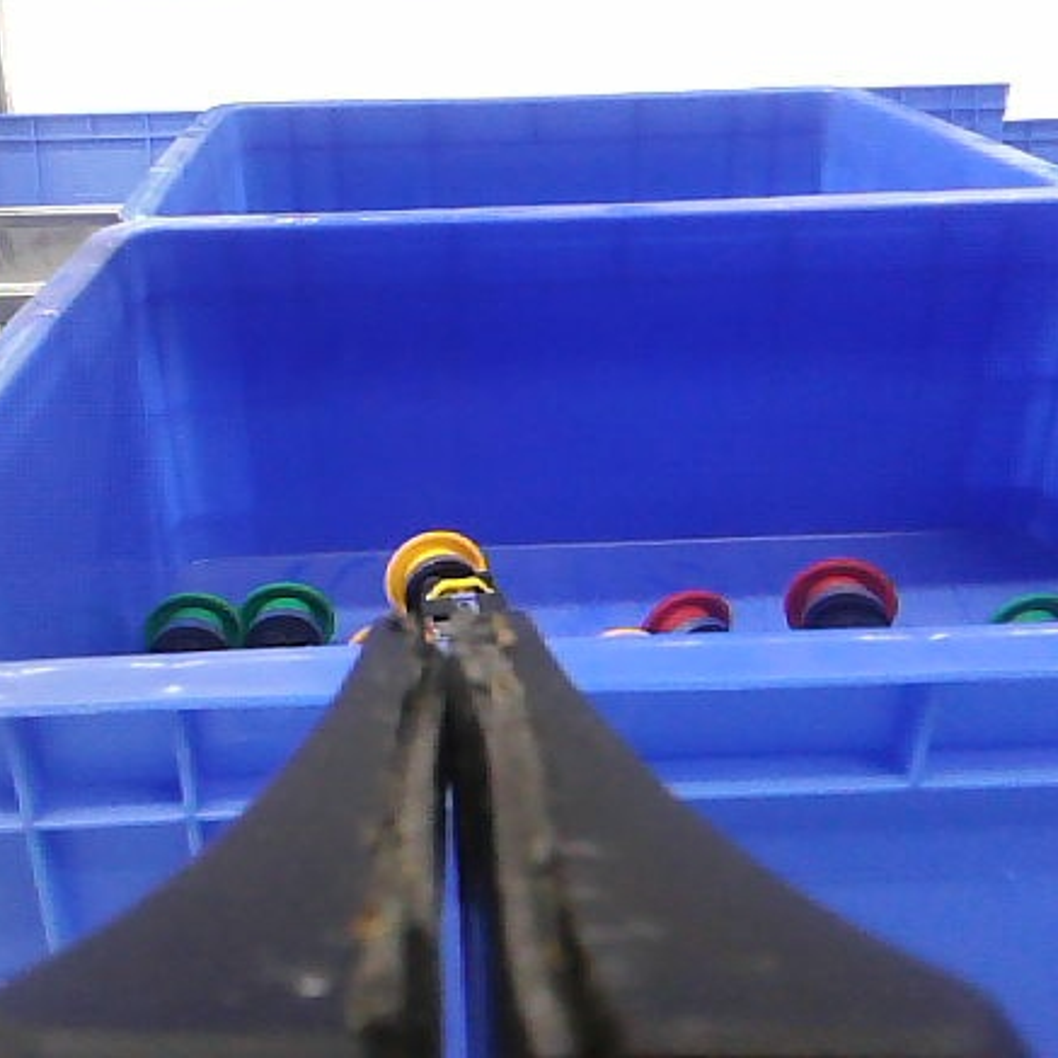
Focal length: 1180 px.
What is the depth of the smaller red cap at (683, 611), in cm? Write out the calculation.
Physical size ≈ 3.0 cm
Edge pixels: (652, 611), (729, 611)
Size in pixels = 729 - 652 = 77 px
Distance from the camera = focal length * physical size / size in pixels = 1180 * 3.0 / 77 = 46.0 cm
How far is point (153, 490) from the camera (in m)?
0.50
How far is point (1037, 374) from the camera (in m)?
0.52
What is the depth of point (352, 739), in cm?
9.1
